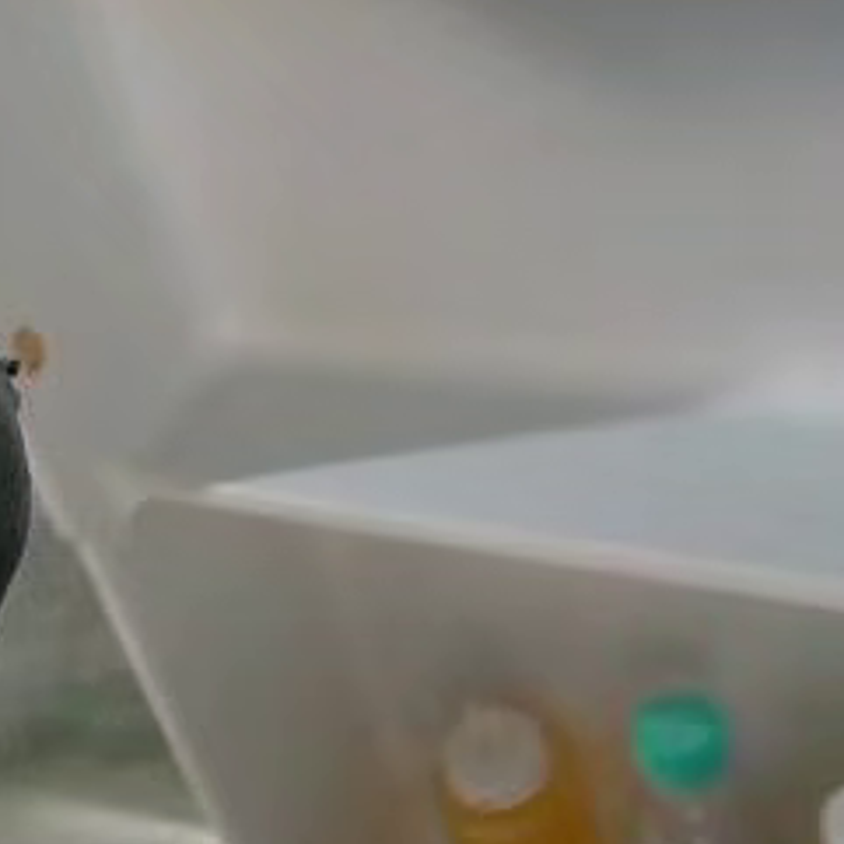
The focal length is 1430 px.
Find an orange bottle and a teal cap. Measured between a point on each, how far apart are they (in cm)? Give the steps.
Orange bottle: pixel (516, 796), depth ~ 52.5 cm
Teal cap: pixel (677, 733), depth ~ 45.5 cm
Gap in the image plane ~ 6.2 cm
Depth gap = 52.5 - 45.5 = 7.0 cm
Distance = sqrt(gap in the image plane**2 + depth gap**2) = sqrt(6.2**2 + 7.0**2) = 9.4 cm
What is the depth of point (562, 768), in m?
0.53
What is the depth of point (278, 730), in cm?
53.2
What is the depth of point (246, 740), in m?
0.52
